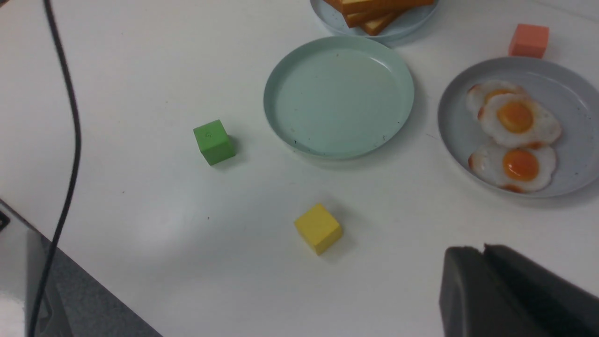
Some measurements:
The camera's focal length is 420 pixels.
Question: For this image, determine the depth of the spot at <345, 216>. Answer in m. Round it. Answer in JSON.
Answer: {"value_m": 0.47}

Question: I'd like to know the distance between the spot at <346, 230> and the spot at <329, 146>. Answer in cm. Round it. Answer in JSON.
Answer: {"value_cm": 11}

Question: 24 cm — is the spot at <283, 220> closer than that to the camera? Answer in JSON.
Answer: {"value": false}

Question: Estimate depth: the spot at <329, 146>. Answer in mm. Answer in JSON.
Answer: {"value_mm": 513}

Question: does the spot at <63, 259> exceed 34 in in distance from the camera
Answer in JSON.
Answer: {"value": false}

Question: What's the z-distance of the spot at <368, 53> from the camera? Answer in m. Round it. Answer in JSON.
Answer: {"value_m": 0.57}

